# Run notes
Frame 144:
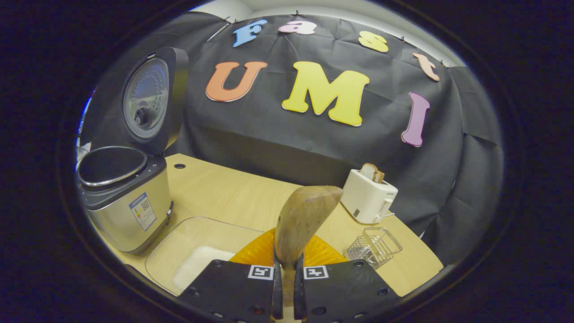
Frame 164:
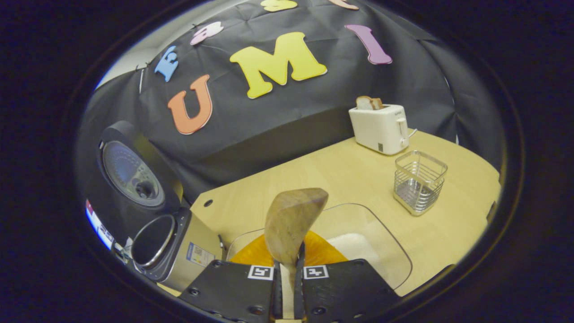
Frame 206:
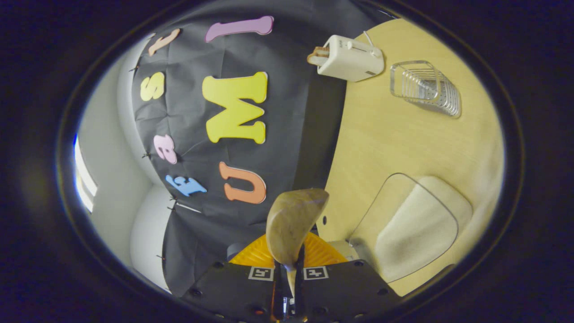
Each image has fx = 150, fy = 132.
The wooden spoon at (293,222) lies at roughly 8.2 centimeters from the camera.
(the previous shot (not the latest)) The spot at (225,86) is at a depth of 50.4 centimeters.
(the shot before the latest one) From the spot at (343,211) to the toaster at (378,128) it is 31.0 centimeters.
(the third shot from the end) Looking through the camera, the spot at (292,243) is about 8.3 centimeters away.
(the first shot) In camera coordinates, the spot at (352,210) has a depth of 47.5 centimeters.
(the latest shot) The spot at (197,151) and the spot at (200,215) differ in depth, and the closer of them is the spot at (197,151).
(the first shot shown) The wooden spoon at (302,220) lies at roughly 8.1 centimeters from the camera.
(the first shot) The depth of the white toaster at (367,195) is 41.7 centimeters.
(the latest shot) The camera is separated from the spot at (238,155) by 70.8 centimeters.
